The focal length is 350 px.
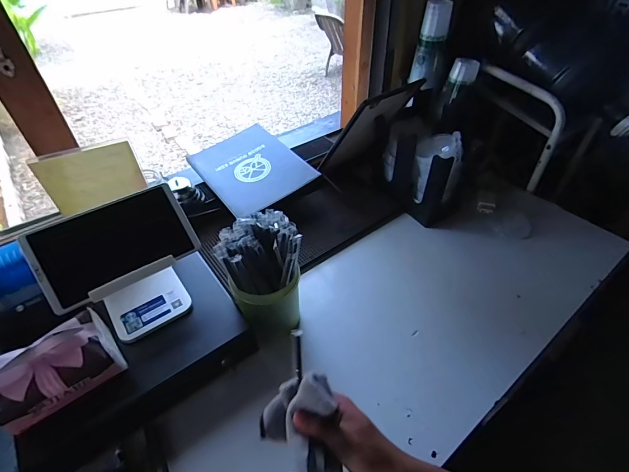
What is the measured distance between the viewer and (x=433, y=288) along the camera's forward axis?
2.413 ft

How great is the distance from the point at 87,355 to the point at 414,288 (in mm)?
573

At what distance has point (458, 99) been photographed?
2.725 ft

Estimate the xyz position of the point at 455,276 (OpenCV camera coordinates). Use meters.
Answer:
(0.304, 0.087, 0.759)

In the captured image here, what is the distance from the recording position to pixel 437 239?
82.8 centimetres

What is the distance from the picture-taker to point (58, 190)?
0.585 meters

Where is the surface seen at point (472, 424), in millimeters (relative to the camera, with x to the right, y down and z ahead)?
(247, 295, 551)

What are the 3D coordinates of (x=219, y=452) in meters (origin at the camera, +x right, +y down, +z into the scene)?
(-0.142, 0.323, 0.526)

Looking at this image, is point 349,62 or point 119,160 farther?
point 349,62

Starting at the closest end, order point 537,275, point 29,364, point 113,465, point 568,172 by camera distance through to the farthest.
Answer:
point 29,364
point 113,465
point 537,275
point 568,172

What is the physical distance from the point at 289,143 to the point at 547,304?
2.918 ft

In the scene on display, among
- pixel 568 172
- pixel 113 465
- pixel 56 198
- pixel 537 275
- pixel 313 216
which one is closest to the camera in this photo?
pixel 113 465

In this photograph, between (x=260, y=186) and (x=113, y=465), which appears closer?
(x=113, y=465)

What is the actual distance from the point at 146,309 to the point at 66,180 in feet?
0.829

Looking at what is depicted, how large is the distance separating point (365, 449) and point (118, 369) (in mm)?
356

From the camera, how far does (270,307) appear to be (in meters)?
0.633

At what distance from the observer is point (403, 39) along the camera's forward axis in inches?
35.09

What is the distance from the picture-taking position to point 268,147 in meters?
0.955

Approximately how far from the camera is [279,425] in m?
0.416

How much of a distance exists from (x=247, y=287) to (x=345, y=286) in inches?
9.79

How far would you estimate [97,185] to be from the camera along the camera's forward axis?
615 millimetres

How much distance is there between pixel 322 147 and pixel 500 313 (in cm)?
62.8

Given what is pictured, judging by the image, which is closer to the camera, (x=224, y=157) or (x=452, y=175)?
(x=452, y=175)
